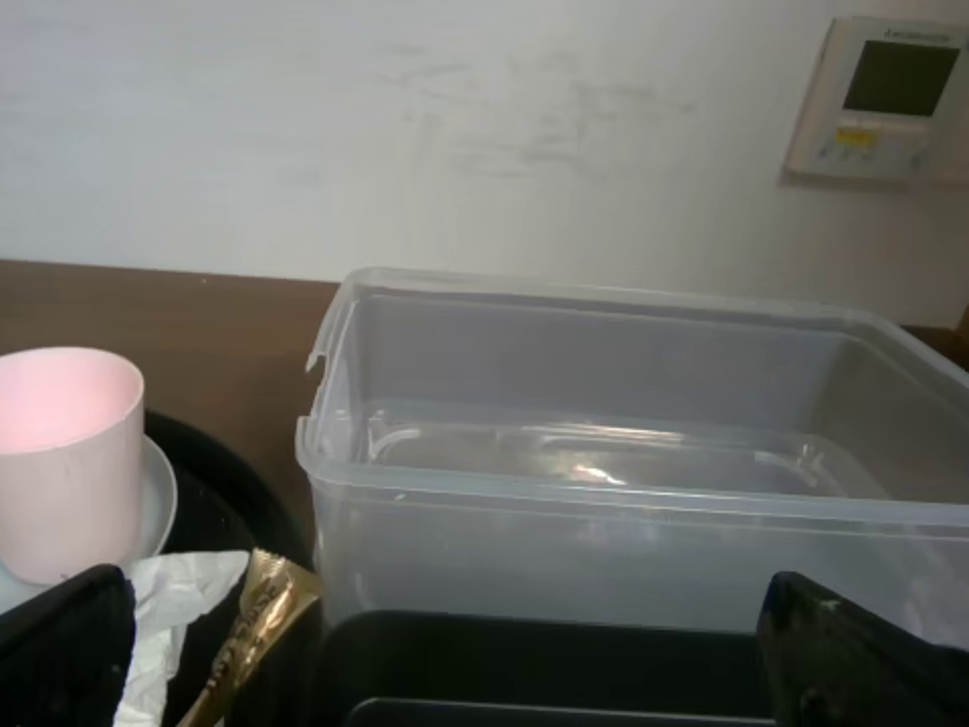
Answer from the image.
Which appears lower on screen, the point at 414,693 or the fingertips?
the point at 414,693
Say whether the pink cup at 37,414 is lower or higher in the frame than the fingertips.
higher
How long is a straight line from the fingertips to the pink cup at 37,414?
~271 millimeters
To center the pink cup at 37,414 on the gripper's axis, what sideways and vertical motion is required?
left 184 millimeters / down 73 millimeters
